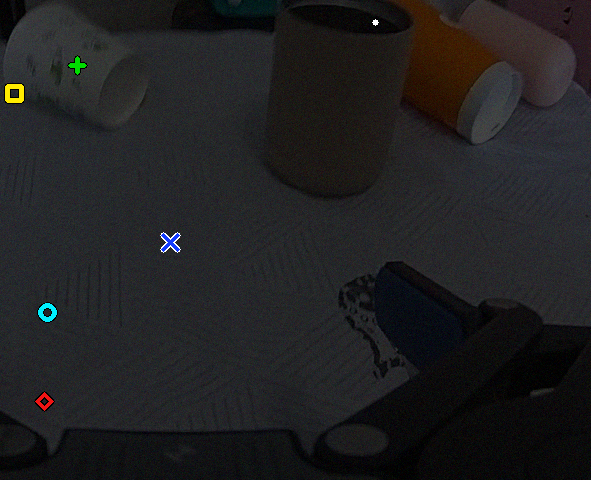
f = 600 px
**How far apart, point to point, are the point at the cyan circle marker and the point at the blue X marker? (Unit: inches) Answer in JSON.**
{"result_in": 2.9}

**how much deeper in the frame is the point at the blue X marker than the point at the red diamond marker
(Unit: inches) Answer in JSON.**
{"result_in": 3.2}

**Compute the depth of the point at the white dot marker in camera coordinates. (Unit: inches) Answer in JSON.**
{"result_in": 12.3}

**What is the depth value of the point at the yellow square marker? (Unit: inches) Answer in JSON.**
{"result_in": 14.6}

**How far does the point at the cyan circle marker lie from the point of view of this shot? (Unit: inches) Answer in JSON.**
{"result_in": 10.0}

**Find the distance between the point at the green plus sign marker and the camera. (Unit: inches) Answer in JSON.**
{"result_in": 13.3}

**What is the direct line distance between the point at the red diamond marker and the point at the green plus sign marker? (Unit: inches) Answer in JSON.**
{"result_in": 8.4}

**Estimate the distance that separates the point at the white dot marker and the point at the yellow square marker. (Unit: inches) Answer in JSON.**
{"result_in": 9.7}

